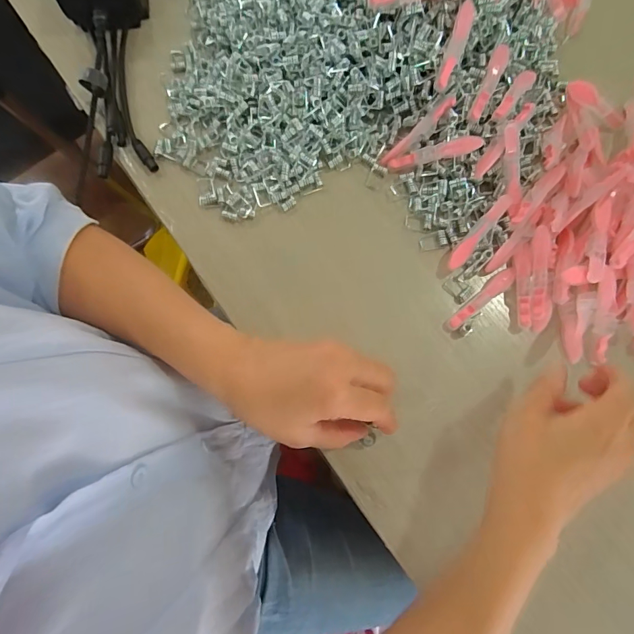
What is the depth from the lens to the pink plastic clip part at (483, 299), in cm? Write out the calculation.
Edges: (450, 331), (512, 270)
Physical size across the line of sight ~ 7.4 cm
Apparent size = sqrt((512 - 450)**2 + (331 - 270)**2) = 87 px
Focal length ~ 400 px
Depth = focal length * physical size / apparent size = 400 * 7.4 / 87 = 34.0 cm
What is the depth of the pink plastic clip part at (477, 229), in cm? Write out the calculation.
Edges: (510, 198), (448, 267)
Physical size across the line of sight ~ 7.9 cm
Apparent size = sqrt((510 - 448)**2 + (267 - 198)**2) = 93 px
Depth = focal length * physical size / apparent size = 400 * 7.9 / 93 = 34.0 cm
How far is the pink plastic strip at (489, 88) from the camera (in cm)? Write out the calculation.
Edges: (505, 45), (474, 123)
Physical size across the line of sight ~ 7.3 cm
Apparent size = sqrt((505 - 474)**2 + (123 - 45)**2) = 84 px
Depth = focal length * physical size / apparent size = 400 * 7.3 / 84 = 34.8 cm
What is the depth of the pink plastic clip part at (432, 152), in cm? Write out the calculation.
Edges: (386, 167), (482, 140)
Physical size across the line of sight ~ 8.7 cm
Apparent size = sqrt((482 - 386)**2 + (167 - 140)**2) = 100 px
Depth = focal length * physical size / apparent size = 400 * 8.7 / 100 = 34.8 cm
